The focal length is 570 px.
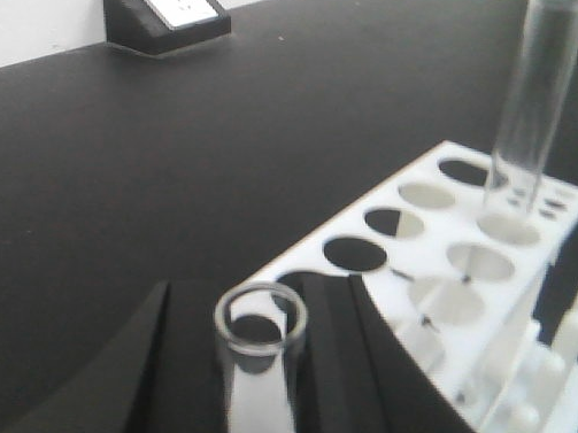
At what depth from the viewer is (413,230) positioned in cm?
23.2

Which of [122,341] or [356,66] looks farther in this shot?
[356,66]

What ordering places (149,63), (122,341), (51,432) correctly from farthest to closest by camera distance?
(149,63) → (122,341) → (51,432)

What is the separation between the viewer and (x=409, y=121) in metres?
0.554

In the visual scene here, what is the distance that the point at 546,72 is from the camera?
193mm

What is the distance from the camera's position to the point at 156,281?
334 millimetres

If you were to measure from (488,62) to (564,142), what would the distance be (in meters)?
0.227

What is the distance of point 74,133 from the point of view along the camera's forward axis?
0.482 metres

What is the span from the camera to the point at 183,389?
85 millimetres

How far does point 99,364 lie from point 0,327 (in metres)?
0.244

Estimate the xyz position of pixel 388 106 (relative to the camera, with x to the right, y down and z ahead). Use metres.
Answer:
(0.102, -0.113, 0.582)

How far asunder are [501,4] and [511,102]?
0.911 metres

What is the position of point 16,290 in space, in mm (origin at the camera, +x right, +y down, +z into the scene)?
(-154, 42, 318)

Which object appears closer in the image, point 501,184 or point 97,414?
point 97,414

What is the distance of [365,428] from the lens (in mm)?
76

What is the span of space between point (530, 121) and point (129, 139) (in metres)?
0.358

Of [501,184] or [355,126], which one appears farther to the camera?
[355,126]

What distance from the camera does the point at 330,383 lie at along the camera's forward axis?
0.282ft

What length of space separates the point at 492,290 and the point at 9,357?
22.5 cm

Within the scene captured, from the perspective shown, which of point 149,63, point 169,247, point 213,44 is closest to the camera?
point 169,247

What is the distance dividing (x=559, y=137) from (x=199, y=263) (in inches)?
14.65

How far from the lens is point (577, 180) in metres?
0.473

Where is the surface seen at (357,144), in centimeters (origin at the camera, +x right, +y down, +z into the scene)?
(6.1, -6.4, 50.5)
